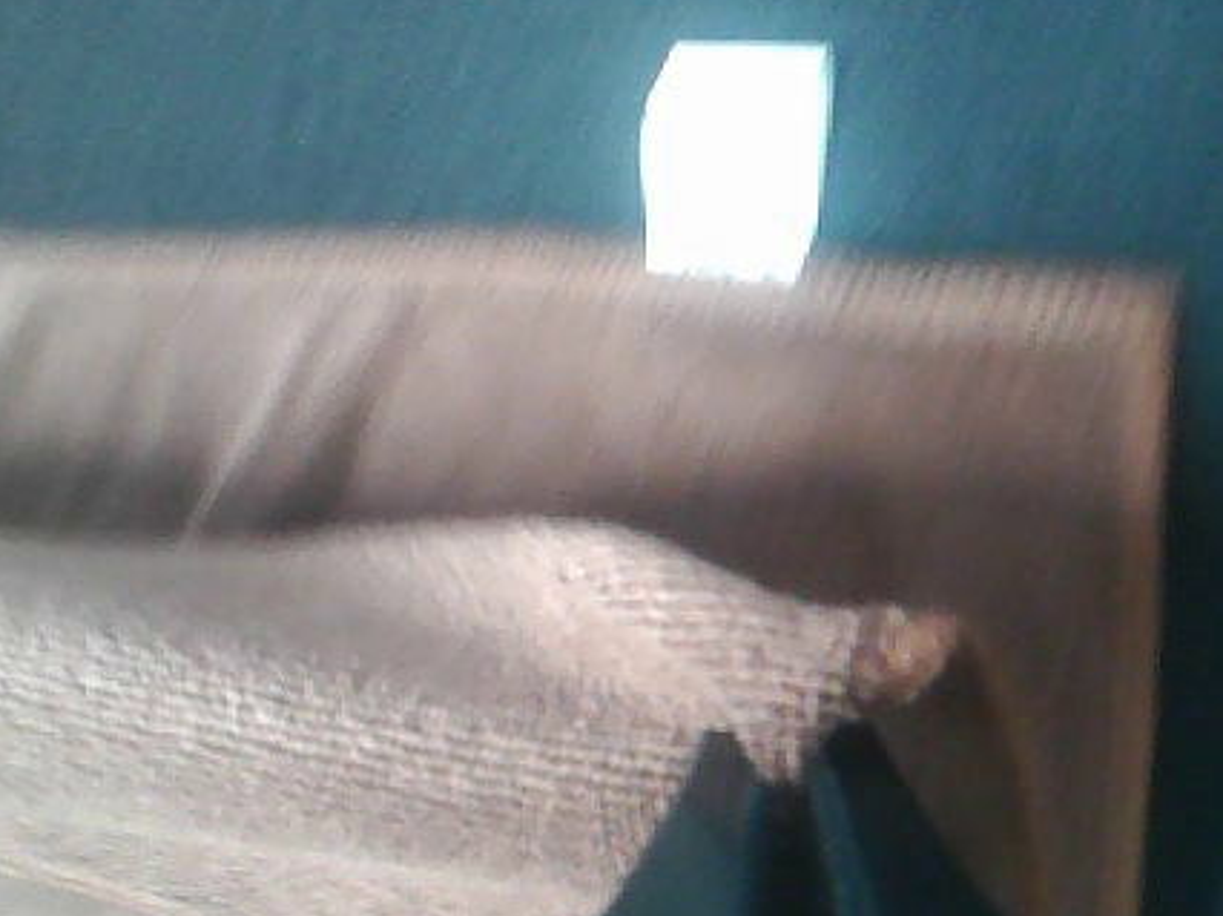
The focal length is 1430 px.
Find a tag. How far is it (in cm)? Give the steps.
Location: (739, 162)
Opposite edges: (734, 41), (734, 279)
Size in the image = 279 − 41 = 238 px
True size ≈ 3.6 cm
Depth = focal length × true size / size in the image = 1430 × 3.6 / 238 = 21.6 cm
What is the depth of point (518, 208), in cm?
23.4
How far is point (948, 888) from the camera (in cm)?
8.9
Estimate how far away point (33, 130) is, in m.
0.29
